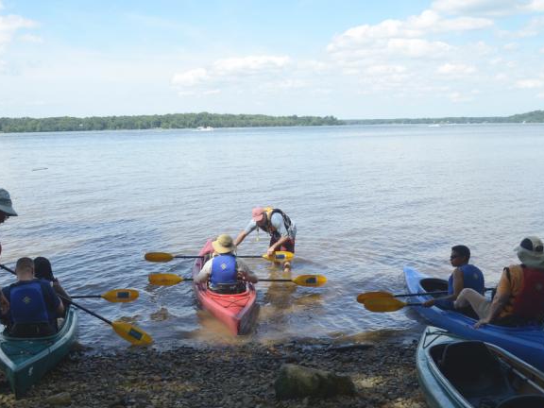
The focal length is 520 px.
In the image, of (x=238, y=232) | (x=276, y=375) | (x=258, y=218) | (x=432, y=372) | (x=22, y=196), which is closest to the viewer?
(x=432, y=372)

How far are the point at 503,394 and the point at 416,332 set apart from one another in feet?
9.99

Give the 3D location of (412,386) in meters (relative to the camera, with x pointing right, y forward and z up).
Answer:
(1.73, 6.52, -2.27)

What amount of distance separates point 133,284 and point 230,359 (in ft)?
15.5

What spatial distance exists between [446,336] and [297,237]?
32.8 ft

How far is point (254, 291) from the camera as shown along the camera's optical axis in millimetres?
9625

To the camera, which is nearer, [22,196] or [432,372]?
[432,372]

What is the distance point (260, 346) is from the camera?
8.19 m

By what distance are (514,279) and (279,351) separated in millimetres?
3445

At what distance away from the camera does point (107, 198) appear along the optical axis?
23900 mm

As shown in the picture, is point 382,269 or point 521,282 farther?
point 382,269

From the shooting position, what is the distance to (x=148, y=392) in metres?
6.28

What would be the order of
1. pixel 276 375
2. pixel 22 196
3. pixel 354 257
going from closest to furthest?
pixel 276 375
pixel 354 257
pixel 22 196

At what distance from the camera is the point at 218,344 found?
8.31 metres

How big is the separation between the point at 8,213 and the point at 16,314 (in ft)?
5.70

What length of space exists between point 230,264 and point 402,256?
648 centimetres

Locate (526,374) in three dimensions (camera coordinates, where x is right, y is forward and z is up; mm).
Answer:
(2753, 5799, -1851)

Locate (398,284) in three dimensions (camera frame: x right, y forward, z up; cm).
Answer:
(278, 1164, -179)

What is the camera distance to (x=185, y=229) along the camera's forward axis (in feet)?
57.8

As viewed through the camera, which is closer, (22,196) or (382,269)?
(382,269)

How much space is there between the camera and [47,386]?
253 inches

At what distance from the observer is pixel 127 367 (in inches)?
284

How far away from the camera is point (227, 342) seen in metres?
8.38
